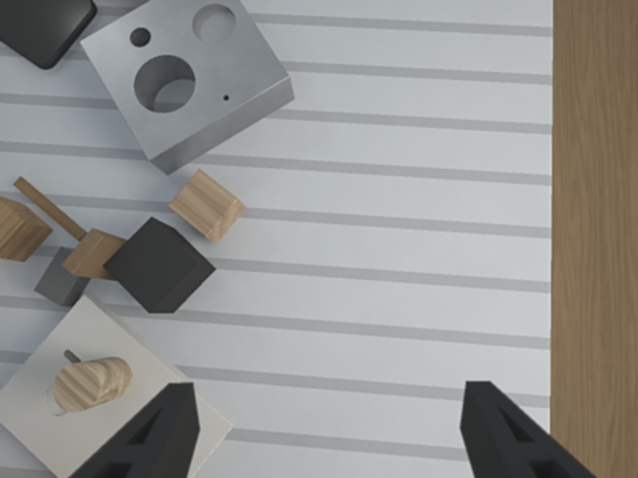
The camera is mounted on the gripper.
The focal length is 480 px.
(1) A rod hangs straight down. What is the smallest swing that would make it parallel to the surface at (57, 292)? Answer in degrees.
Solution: 90 degrees
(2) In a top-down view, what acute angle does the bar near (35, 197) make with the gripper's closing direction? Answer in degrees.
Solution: 39 degrees
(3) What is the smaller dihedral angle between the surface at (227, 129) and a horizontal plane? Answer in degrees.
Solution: 90 degrees
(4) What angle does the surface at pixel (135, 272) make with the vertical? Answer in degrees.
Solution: 90 degrees
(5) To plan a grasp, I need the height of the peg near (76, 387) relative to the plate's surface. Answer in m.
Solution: 0.047 m
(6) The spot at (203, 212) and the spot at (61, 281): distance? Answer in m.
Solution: 0.122 m
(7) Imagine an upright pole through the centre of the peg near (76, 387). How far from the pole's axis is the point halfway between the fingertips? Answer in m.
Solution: 0.169 m
